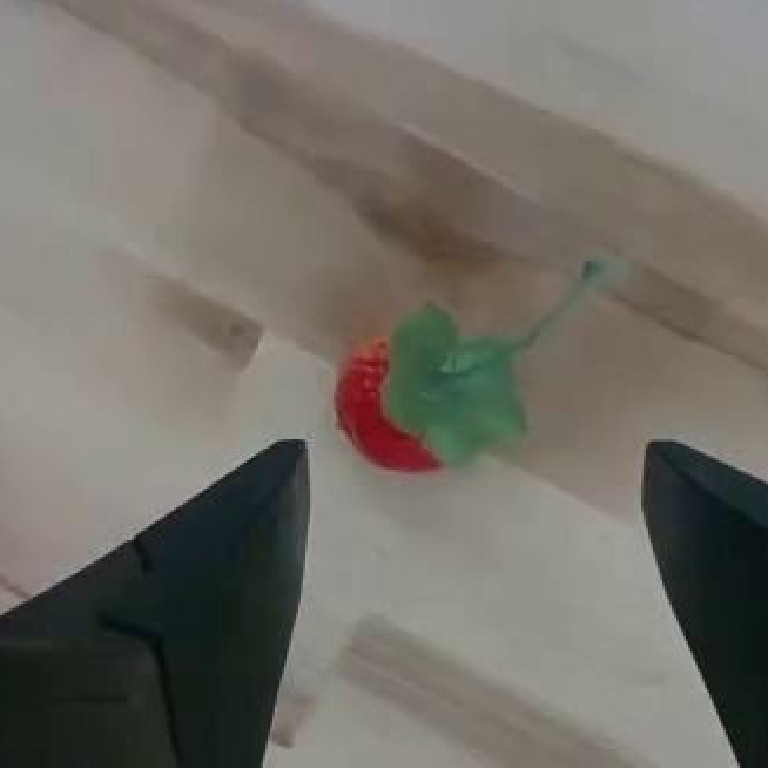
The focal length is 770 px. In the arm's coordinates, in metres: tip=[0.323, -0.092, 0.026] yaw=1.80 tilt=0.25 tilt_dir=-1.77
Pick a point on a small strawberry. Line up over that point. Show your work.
Small strawberry: pixel (423, 393)
Going straight down, the gripper lands at: (523, 400)
Offset right in the image ≈ -0.017 m
Offset up in the image ≈ 0.002 m
Image right, in the arm's axes = (cos(yaw), sin(yaw)) = (cos(1.80), sin(1.80)) = (-0.227, 0.974)
Image up, in the arm's axes = (-sin(yaw), cos(yaw)) = (-0.974, -0.227)
Move = offset right · image right + offset up · image up = -0.017 · (-0.227, 0.974) + 0.002 · (-0.974, -0.227) = (0.002, -0.017) m
New position = tip + move = (0.323, -0.092) + (0.002, -0.017) = (0.325, -0.109) m
Length of the move = √(0.002² + (-0.017)²) = 0.017 m
Lined up already (within 0.02 m)? 0.017 < 0.02, so yes
